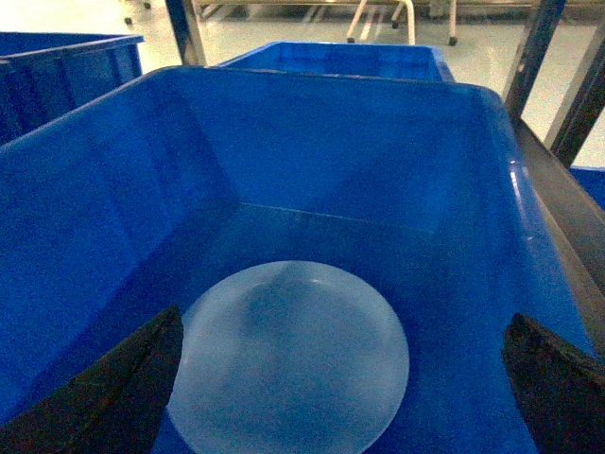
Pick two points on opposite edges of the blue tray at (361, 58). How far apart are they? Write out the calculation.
Real size ≈ 33.3 cm
Opposite edges: (249, 52), (445, 64)
Apparent size = √((445 - 249)² + (64 - 52)²) = 196 px
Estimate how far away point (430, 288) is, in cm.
36.9
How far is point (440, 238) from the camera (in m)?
0.402
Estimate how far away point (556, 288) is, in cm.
14.7
